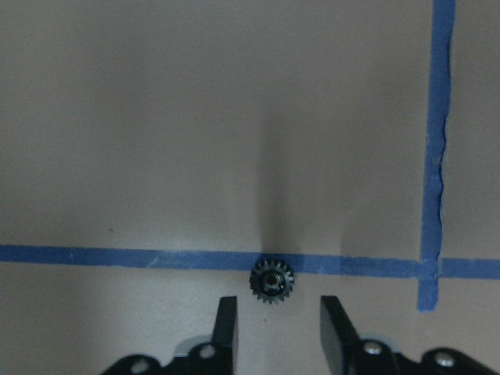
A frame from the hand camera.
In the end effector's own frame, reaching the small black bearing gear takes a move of 0.2cm left, 1.0cm up and 2.5cm forward.
